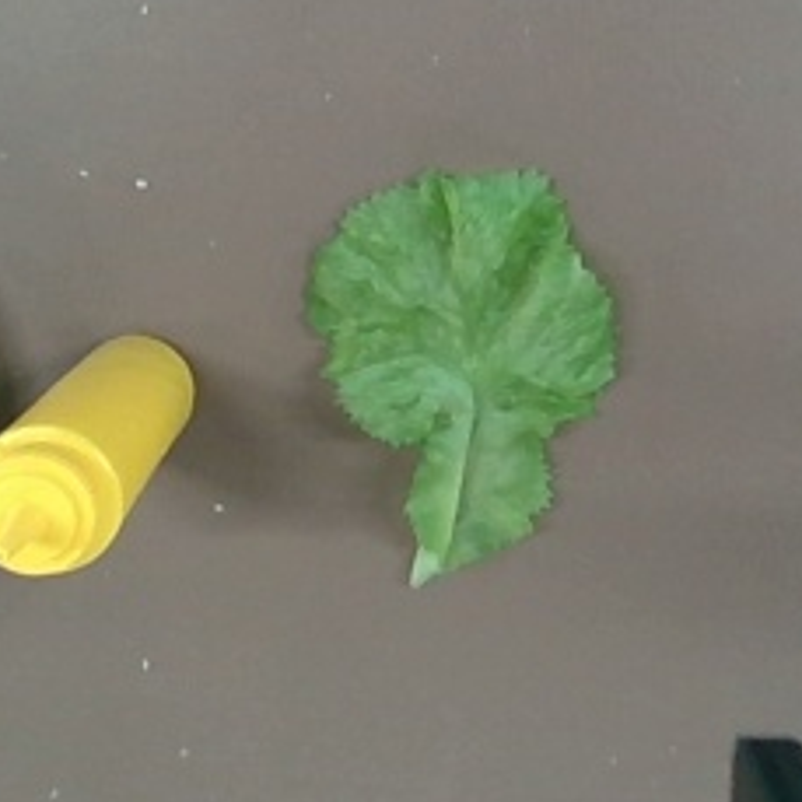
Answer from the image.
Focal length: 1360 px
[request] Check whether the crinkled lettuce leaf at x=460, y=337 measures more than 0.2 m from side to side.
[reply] no
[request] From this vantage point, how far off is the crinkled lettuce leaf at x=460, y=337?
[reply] 21.1 in
